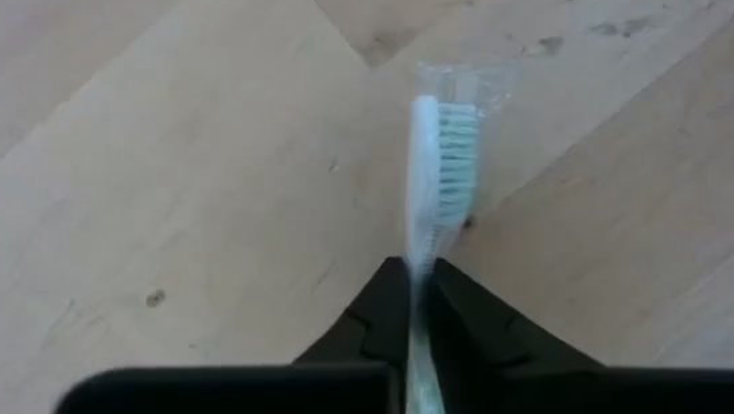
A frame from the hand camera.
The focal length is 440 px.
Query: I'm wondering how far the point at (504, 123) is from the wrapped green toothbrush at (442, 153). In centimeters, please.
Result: 1.8
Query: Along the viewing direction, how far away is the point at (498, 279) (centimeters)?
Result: 11.1
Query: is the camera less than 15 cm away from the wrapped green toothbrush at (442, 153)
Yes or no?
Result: Yes.
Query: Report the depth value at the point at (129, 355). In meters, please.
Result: 0.119
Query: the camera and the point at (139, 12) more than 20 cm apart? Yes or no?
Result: No.
